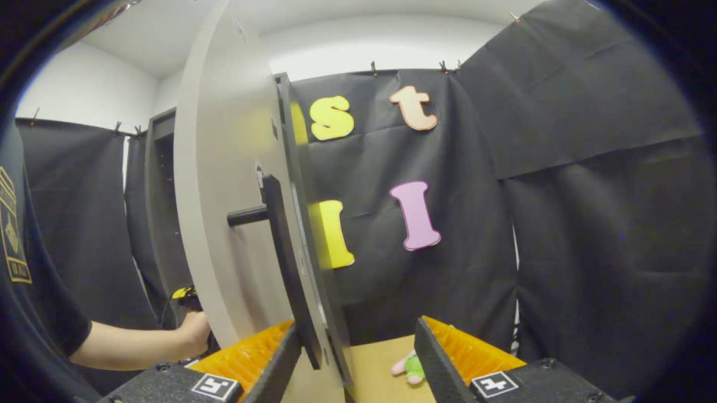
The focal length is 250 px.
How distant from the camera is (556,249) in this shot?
26.50 inches

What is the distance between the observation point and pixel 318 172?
1.048m

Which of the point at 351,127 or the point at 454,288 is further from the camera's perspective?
the point at 351,127

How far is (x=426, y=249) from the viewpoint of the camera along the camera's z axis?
3.031 feet

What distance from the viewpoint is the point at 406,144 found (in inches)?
41.94

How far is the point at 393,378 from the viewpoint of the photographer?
483mm

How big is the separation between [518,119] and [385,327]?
108.6 centimetres

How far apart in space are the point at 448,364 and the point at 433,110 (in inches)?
48.32

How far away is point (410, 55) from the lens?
1.234m

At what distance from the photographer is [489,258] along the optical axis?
2.910ft

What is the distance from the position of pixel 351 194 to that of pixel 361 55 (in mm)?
1023

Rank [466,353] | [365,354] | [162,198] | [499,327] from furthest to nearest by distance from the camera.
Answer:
[499,327]
[365,354]
[162,198]
[466,353]

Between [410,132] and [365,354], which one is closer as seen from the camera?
[365,354]

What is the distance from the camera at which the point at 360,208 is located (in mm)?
998

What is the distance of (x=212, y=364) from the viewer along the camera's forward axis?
72 mm

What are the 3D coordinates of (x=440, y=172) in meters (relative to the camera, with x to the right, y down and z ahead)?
(0.350, -0.148, 1.007)

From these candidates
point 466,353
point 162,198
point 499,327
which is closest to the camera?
point 466,353

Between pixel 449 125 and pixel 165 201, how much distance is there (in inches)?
45.16

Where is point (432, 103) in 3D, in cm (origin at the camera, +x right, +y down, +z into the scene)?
(36.9, -56.6, 111.8)

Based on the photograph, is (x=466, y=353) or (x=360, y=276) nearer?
(x=466, y=353)

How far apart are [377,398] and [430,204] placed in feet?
2.644

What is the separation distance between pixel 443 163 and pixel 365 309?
2.487ft

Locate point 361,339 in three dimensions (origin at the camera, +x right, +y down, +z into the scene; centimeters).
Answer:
(1.4, 61.7, 83.3)
